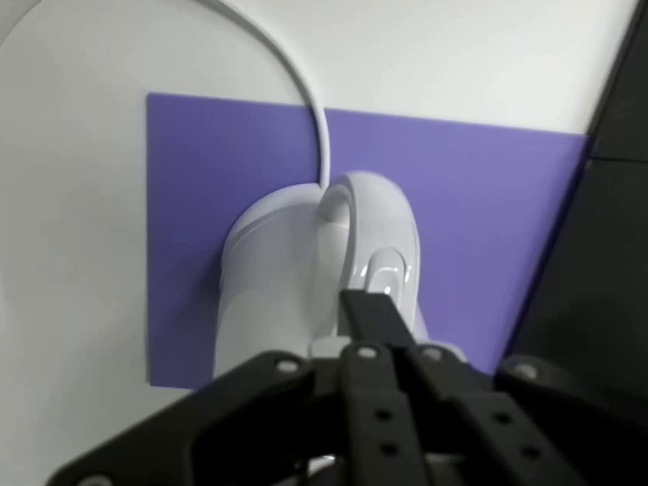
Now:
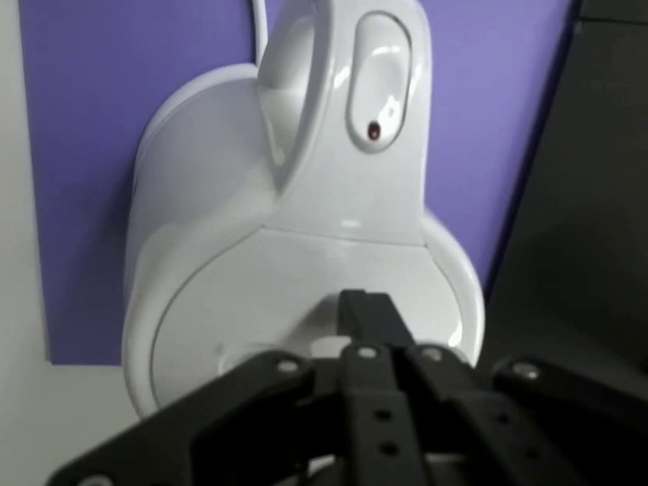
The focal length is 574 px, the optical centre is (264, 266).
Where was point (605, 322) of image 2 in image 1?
[615, 389]
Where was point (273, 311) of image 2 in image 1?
hidden
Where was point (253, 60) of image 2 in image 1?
[318, 182]
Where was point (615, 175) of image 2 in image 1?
[624, 274]
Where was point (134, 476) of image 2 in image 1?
on the gripper
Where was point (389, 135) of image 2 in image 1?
hidden
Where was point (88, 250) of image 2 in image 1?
[184, 306]
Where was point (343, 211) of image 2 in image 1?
hidden
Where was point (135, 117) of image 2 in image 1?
[226, 216]
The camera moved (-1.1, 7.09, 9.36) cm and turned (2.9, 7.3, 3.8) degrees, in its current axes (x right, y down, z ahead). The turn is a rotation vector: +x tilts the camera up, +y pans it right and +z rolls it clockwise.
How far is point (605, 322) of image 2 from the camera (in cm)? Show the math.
Match in image 1: (615, 389)
Lens distortion: small
With the camera's turn undone = (615, 389) rotated by (-2.9, -7.3, -3.8) degrees = (532, 390)
Shift in x = 532 - 605 = -73 px
Pixels from centre = 532 - 264 = 268 px
Depth = (focal length * move right - pixels from centre * move ahead) / shift = (574 * (-1.1) - 268 * 9.36) / (-73) = (-631.4 - 2508.48) / (-73) = -3139.88 / (-73) = 43.0 cm
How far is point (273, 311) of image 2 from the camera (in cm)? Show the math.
Match in image 1: hidden, so can't triangulate
Depth ≈ 17.6 cm
